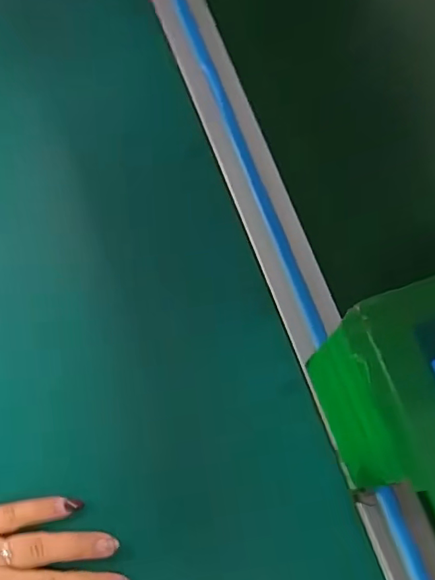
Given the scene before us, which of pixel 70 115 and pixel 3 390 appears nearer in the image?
pixel 70 115

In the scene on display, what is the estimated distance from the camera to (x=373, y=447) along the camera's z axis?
282 mm

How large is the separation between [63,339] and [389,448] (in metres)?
0.669

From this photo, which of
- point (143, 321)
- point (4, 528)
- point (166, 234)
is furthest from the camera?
point (143, 321)

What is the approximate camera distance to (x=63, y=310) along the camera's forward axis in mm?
818

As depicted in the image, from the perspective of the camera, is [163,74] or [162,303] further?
[162,303]

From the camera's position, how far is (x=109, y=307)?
82.9 centimetres

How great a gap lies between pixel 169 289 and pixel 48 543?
0.568 metres

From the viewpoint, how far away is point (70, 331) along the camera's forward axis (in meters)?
0.835

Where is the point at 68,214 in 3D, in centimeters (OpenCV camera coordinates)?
(-20.9, -9.9, 72.7)

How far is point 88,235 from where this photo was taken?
755 millimetres

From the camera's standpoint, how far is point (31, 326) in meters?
0.818

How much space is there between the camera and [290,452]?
889 mm

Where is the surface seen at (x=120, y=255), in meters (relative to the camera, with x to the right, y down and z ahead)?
(-0.149, -0.045, 0.782)

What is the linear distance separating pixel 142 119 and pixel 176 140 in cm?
4.7

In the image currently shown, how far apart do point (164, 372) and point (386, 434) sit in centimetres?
65.3

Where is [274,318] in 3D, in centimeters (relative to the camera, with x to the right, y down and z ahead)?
(9.1, 5.2, 84.9)

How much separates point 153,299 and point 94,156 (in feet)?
0.818

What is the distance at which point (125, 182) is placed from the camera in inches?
27.44

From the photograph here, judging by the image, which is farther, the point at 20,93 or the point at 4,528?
the point at 20,93

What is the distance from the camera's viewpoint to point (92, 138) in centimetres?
64.2

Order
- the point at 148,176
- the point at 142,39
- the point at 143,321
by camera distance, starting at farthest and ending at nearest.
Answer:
1. the point at 143,321
2. the point at 148,176
3. the point at 142,39

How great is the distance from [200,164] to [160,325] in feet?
0.934
